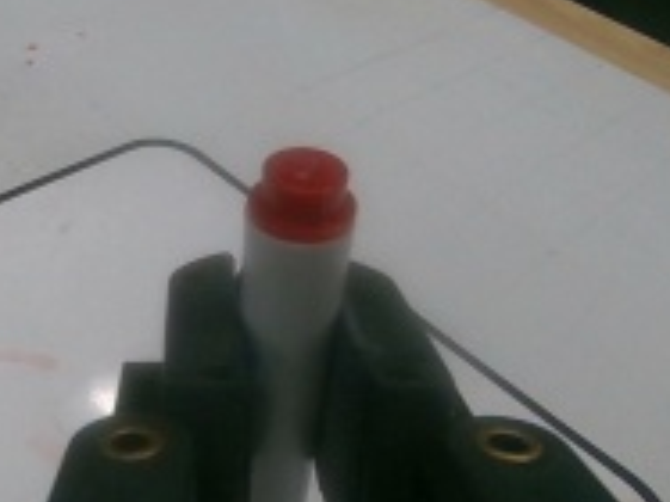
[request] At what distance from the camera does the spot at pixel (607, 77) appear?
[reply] 395 mm.
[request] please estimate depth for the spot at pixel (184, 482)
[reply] 66 mm.
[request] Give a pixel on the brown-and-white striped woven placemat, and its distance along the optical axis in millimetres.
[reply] There isn't a brown-and-white striped woven placemat in this view.
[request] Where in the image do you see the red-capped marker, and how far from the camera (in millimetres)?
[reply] (288, 338), 90 mm
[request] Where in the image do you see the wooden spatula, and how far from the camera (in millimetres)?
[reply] I can't see the wooden spatula here.
